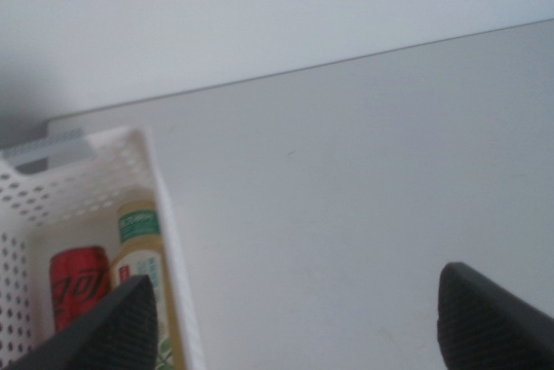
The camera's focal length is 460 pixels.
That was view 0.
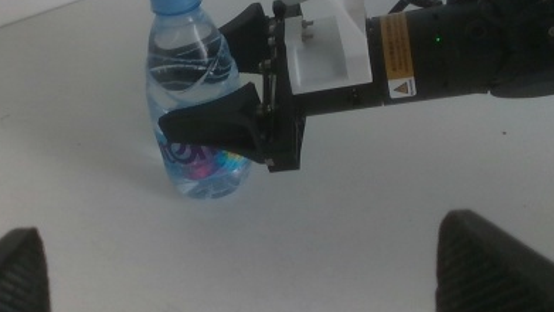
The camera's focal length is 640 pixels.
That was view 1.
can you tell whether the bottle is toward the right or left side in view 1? left
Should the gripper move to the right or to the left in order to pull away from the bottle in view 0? right
